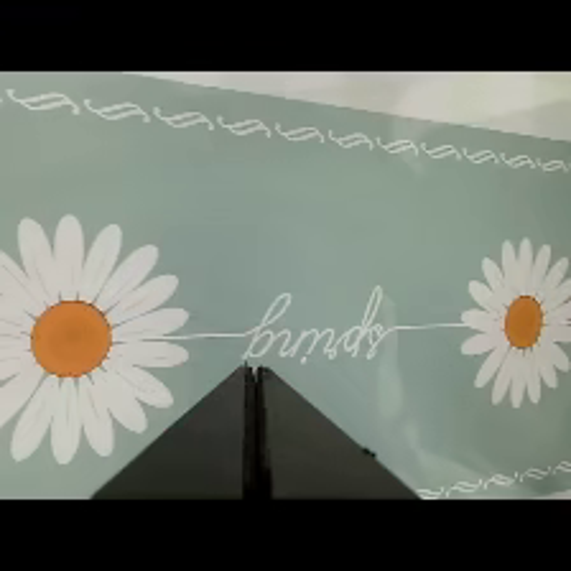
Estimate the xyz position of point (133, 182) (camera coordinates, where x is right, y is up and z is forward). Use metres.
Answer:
(-0.067, 0.058, 0.312)

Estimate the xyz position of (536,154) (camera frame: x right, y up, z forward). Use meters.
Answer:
(0.195, 0.102, 0.441)

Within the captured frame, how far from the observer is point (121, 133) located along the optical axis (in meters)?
0.308

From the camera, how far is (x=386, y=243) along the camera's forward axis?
15.17 inches

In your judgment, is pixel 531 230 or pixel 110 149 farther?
pixel 531 230

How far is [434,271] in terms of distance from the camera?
405 millimetres

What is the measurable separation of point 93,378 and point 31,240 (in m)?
0.074

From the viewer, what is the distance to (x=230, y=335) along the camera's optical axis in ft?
1.119

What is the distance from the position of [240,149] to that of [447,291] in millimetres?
172

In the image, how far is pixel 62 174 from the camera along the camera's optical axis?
0.297m

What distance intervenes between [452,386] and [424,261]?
0.089 metres

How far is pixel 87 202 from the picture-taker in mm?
303

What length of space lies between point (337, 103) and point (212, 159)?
0.089 m

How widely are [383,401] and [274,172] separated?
162mm

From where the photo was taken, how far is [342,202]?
1.213ft

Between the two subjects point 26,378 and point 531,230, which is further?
point 531,230

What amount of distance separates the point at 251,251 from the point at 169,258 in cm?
4.8

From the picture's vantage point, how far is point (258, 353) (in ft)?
1.148

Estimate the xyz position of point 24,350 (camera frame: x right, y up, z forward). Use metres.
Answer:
(-0.116, -0.026, 0.292)

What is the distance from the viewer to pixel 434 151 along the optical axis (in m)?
0.399
